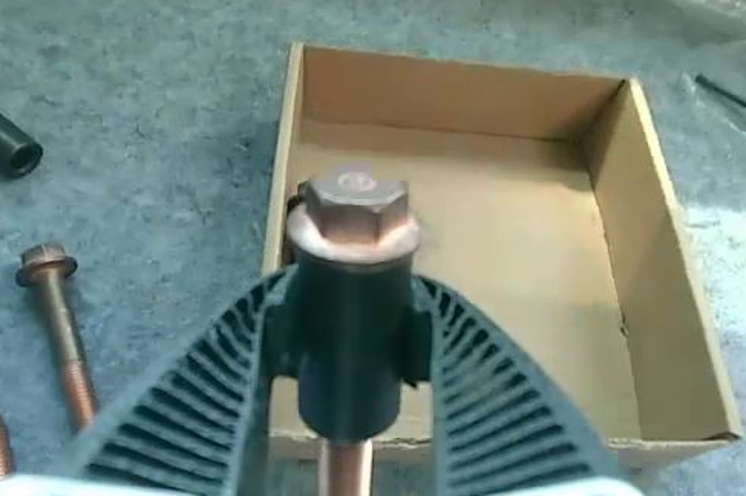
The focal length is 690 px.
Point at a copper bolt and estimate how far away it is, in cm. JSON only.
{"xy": [46, 267], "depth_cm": 24.8}
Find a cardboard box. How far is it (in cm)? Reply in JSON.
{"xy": [533, 170], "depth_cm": 32.8}
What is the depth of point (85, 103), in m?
0.309
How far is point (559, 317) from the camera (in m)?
0.285
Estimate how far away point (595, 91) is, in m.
0.310
